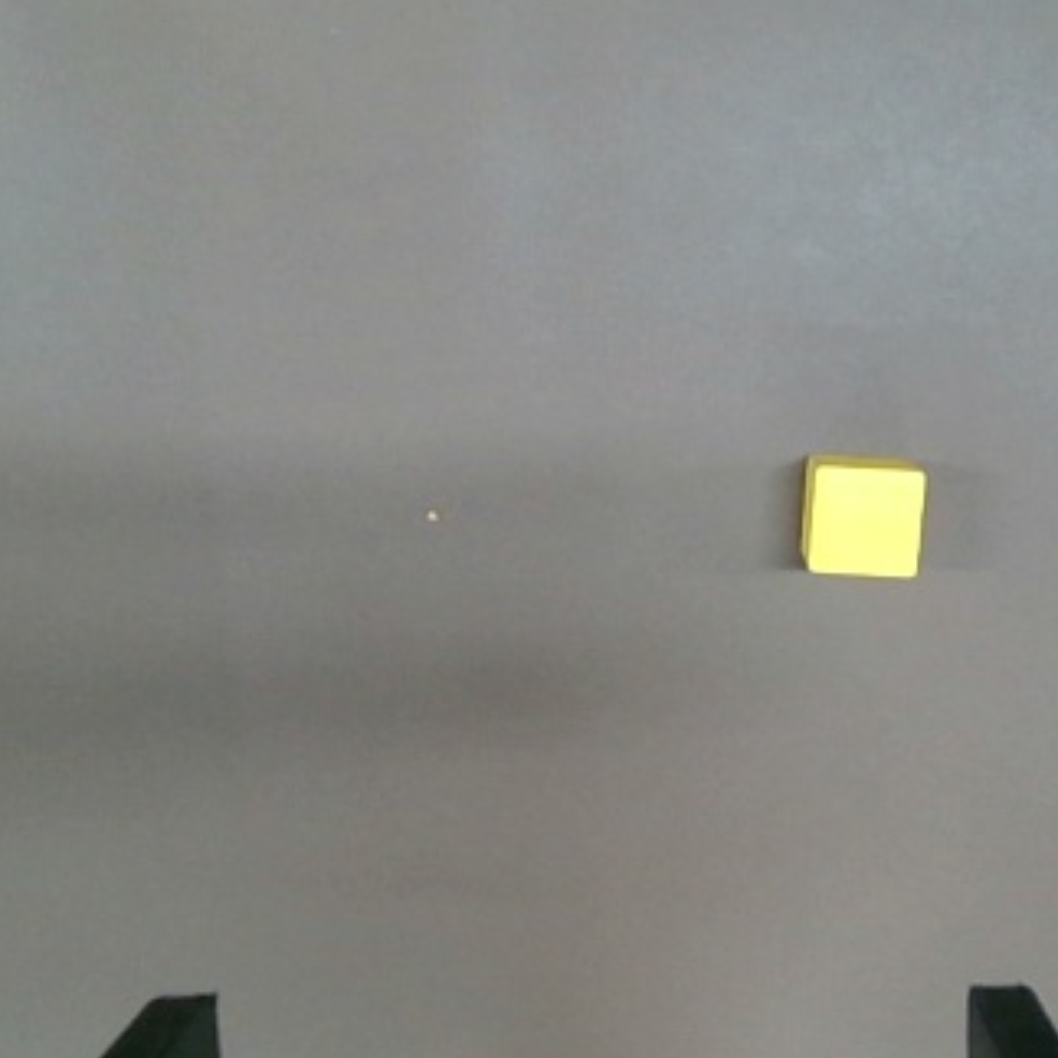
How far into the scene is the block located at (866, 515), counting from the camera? 22.6in
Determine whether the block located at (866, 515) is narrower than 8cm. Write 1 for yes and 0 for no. 1
